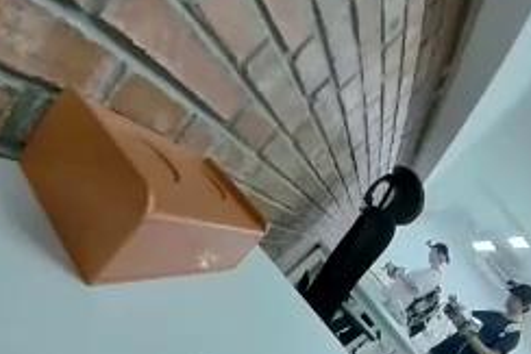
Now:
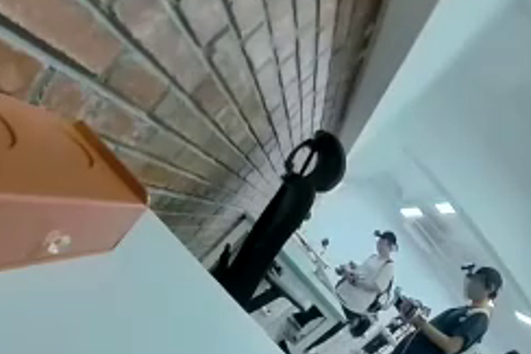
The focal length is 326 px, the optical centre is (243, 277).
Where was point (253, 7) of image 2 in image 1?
[350, 61]
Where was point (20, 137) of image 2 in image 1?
[180, 174]
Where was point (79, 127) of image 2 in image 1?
[209, 164]
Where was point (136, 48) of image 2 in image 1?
[257, 99]
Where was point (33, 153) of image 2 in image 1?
[189, 187]
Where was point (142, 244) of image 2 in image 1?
[255, 266]
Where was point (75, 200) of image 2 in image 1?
[227, 227]
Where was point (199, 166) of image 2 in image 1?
[288, 197]
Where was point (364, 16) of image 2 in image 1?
[441, 59]
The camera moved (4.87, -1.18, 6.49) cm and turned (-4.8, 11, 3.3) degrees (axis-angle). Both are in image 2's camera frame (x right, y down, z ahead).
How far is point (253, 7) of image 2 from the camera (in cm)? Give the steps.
Same point in image 1: (350, 61)
Lens distortion: too large to triangulate
Estimated depth ≈ 38.7 cm
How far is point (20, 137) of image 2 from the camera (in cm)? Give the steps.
Same point in image 1: (180, 174)
Lens distortion: too large to triangulate
Estimated depth ≈ 21.8 cm
